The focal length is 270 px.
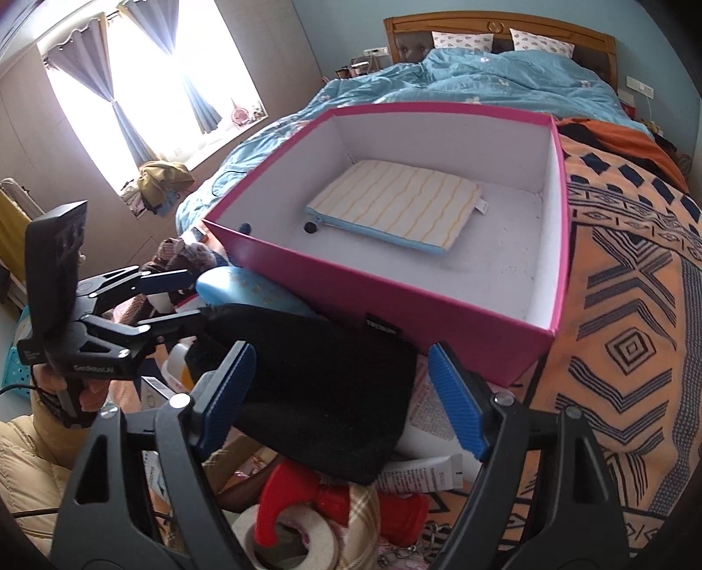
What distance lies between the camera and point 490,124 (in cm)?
22.5

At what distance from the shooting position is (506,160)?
247mm

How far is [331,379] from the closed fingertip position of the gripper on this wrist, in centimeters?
3.4

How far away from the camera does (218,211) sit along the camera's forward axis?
0.837ft

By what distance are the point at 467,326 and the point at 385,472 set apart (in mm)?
91

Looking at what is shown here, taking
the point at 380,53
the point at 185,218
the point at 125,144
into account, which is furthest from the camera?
the point at 380,53

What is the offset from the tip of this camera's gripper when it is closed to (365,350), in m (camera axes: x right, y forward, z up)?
(0.014, 0.032, -0.010)

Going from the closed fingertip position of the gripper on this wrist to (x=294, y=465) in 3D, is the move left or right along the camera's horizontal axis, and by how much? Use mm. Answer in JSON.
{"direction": "left", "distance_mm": 26}

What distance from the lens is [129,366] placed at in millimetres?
118

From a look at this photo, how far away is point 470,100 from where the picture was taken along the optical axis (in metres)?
0.649

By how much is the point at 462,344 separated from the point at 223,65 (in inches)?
108.38

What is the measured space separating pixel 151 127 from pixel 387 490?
8.475ft

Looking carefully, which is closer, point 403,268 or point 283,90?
point 403,268

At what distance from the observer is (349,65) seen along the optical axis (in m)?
2.025

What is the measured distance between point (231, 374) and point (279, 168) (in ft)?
0.896

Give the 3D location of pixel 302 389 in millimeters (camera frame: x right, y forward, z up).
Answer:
(-22, 152, -69)

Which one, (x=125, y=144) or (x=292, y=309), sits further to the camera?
(x=125, y=144)

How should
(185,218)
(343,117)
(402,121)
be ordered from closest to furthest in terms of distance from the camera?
1. (402,121)
2. (343,117)
3. (185,218)

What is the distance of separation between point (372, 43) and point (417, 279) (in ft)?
8.237

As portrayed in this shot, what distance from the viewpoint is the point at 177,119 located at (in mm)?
1745

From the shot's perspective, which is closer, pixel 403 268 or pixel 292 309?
pixel 292 309

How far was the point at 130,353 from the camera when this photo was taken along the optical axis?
0.122 metres

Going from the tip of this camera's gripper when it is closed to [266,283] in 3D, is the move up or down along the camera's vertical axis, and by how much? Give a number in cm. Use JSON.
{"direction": "up", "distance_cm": 2.9}

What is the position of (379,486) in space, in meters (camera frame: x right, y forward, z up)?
(0.022, 0.116, -0.119)

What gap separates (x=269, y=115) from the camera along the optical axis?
211.5 cm

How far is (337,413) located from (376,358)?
0.041m

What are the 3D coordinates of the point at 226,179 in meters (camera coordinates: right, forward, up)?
(-0.439, 0.935, 0.370)
